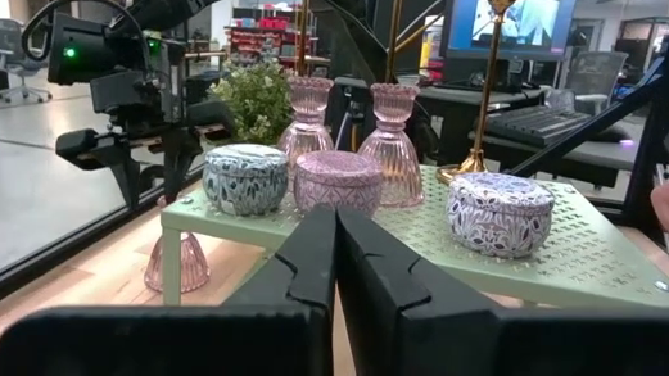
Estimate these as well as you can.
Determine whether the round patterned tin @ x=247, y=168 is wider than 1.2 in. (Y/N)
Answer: Y
